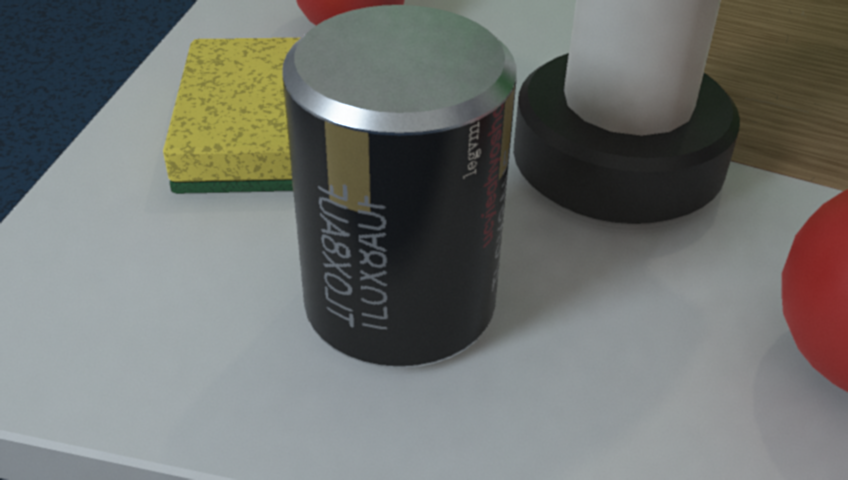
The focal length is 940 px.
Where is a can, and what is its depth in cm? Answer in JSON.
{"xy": [399, 179], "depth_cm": 28.2}
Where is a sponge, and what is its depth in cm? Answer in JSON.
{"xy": [230, 119], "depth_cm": 42.0}
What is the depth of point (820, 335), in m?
0.310
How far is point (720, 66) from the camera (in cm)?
50.7
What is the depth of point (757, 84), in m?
0.494
